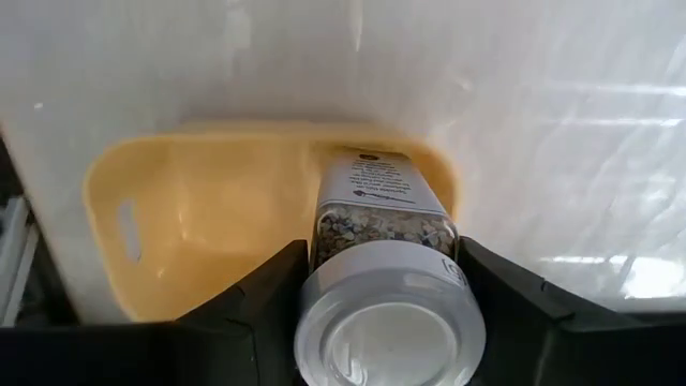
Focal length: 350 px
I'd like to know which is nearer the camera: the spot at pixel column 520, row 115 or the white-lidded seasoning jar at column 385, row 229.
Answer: The white-lidded seasoning jar at column 385, row 229
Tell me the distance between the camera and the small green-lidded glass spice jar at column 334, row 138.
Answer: Small green-lidded glass spice jar not found
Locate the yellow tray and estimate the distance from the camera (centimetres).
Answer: column 215, row 204, 21.4 centimeters
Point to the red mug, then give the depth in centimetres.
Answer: No red mug in view
